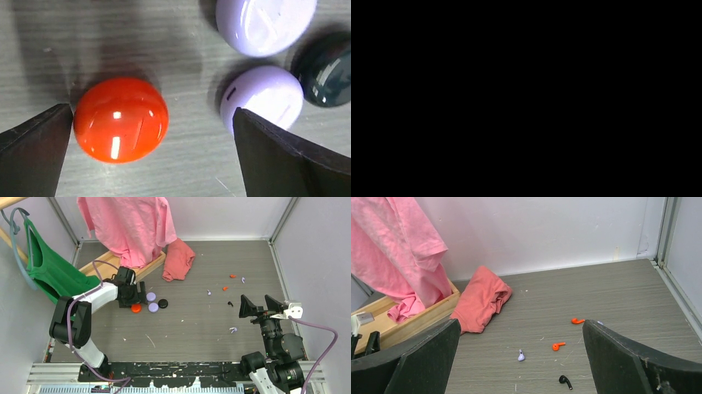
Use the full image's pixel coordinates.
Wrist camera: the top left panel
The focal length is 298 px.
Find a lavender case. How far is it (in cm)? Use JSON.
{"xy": [270, 96], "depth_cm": 16.1}
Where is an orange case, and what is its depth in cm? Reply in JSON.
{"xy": [120, 119], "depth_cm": 13.8}
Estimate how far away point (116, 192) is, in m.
0.20
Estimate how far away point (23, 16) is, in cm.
12.7
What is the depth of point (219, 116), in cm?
18.6
